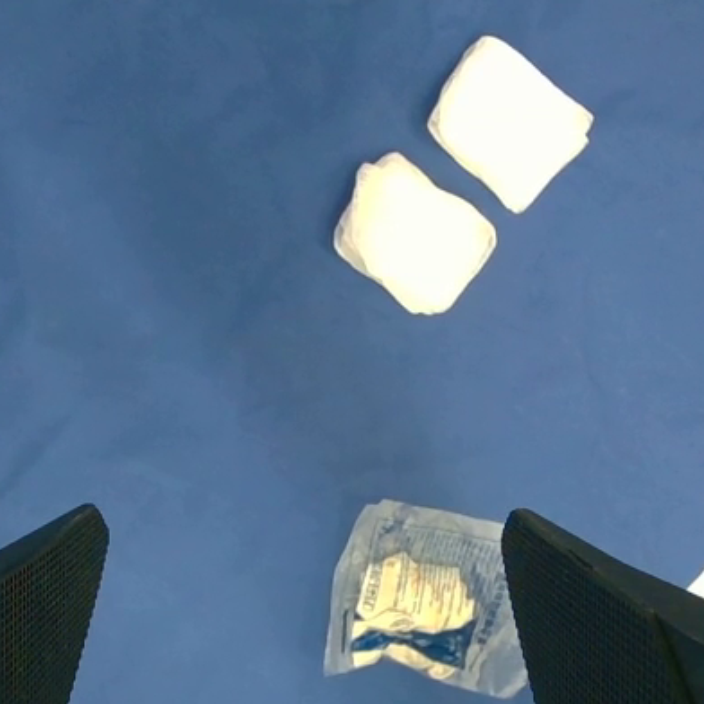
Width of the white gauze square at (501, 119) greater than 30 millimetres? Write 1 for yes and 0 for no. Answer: 1
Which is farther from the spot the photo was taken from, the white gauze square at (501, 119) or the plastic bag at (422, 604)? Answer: the plastic bag
